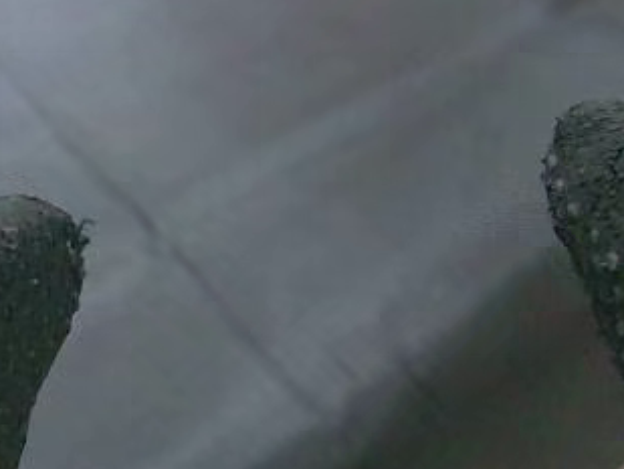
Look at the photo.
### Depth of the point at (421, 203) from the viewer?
9.1 in.

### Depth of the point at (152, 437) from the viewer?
7.4 in.

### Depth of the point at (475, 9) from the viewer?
11.6 in.

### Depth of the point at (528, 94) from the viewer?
10.2 in.

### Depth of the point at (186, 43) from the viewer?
11.6 in.

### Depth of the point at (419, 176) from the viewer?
9.4 in.

